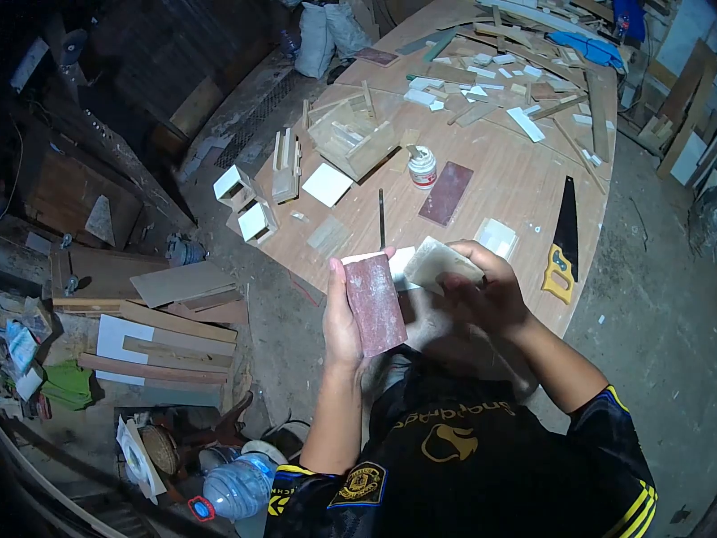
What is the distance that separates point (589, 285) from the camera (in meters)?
1.197

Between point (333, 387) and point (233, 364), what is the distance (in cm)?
172.3

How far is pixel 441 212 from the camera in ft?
2.494

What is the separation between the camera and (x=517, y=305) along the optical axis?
0.831ft

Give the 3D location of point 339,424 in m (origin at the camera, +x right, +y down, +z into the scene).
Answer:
(-0.027, 0.193, 0.305)

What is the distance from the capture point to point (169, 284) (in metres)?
1.559

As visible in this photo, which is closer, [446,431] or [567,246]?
[446,431]

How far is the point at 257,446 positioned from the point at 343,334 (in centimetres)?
118.3

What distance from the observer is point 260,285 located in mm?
1798

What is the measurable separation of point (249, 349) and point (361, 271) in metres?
1.698

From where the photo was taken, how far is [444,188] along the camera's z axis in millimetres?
766

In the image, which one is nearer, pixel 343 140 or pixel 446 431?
pixel 446 431

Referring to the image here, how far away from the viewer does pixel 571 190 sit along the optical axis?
2.167 ft

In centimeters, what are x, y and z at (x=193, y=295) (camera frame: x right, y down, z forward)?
(-109.4, 16.2, 158.2)

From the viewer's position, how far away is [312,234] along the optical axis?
0.875m

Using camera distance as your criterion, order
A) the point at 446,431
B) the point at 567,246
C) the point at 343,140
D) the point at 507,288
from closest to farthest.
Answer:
the point at 507,288 → the point at 446,431 → the point at 567,246 → the point at 343,140

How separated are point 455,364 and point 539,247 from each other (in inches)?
16.15

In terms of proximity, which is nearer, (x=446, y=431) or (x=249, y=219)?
(x=446, y=431)

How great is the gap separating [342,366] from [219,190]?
2.725 ft

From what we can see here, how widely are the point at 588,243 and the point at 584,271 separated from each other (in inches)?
3.80

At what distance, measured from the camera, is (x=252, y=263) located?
74.03 inches

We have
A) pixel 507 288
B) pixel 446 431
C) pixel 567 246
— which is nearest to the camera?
pixel 507 288

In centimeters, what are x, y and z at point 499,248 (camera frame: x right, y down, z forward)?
(36.8, -5.6, 65.8)
